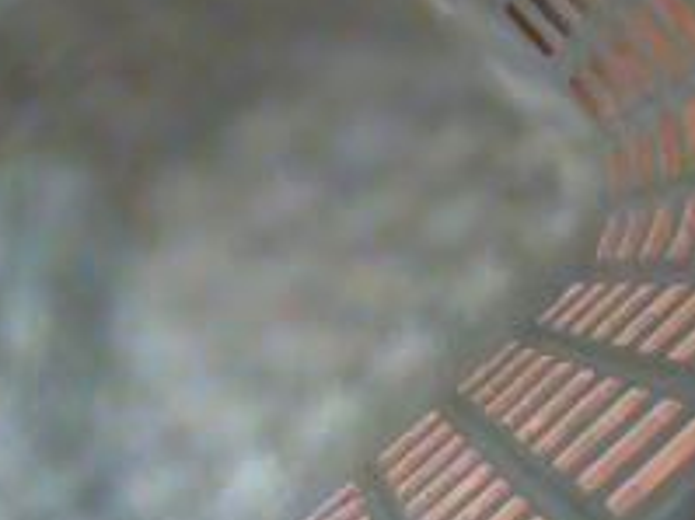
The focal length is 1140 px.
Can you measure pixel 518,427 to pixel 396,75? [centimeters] approximately 16.9cm
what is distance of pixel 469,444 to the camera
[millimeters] approximately 326mm
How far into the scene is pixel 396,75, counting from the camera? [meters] approximately 0.426m
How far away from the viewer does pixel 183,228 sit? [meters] approximately 0.423m
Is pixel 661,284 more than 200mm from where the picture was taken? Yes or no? yes
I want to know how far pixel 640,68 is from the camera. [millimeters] approximately 357mm
